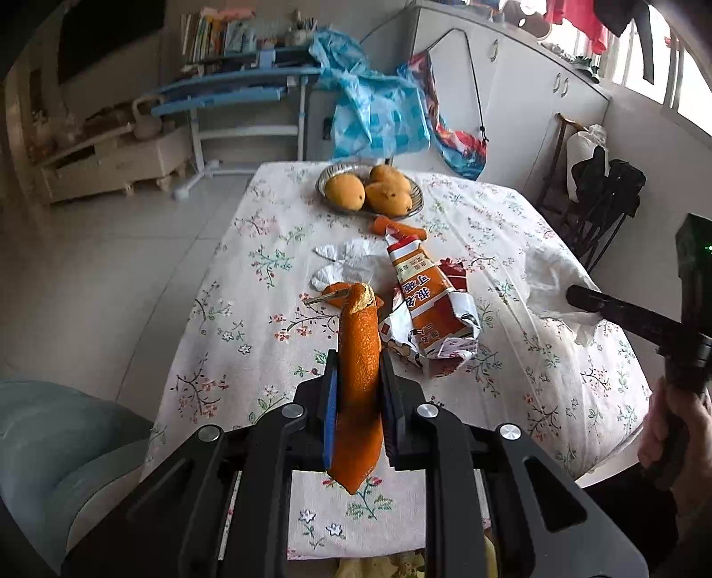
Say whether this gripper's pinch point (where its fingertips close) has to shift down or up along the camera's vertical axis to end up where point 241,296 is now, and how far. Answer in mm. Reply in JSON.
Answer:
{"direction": "up", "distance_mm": 28}

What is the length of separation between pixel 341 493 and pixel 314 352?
105 millimetres

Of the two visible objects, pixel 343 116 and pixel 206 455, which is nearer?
pixel 206 455

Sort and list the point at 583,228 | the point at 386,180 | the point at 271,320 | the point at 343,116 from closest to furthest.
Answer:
the point at 271,320 < the point at 386,180 < the point at 343,116 < the point at 583,228

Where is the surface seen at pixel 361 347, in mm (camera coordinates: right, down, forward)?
(3, 23, 107)

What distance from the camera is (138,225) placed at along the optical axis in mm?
965

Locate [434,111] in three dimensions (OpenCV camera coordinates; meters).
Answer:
(0.350, -0.773, 0.974)

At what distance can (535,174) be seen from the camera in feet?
3.92

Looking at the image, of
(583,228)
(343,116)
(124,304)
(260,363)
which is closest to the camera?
(260,363)

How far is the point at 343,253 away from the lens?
0.907 ft

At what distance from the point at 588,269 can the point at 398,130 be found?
3.808 ft

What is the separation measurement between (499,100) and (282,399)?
144.5 cm

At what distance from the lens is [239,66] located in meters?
0.93

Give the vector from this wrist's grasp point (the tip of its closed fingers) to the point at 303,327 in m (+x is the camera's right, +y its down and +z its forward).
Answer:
(-0.041, -0.004, 0.085)

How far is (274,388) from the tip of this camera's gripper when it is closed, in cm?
7.9

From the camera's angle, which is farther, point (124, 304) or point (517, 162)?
point (517, 162)

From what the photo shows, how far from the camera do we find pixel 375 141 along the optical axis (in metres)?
1.02

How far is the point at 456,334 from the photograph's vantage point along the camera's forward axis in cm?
19.9

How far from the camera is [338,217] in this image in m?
0.33

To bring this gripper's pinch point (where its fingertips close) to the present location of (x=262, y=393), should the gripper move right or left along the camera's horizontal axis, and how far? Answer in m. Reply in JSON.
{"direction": "left", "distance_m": 0.063}

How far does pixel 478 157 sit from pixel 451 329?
1.25 metres

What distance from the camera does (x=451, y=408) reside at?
0.18 meters

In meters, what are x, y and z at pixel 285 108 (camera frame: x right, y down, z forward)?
(-0.356, -0.928, 1.154)

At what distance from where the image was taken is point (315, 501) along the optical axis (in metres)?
0.12

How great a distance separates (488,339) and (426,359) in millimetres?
77

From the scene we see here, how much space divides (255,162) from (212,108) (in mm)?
426

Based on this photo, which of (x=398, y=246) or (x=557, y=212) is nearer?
(x=398, y=246)
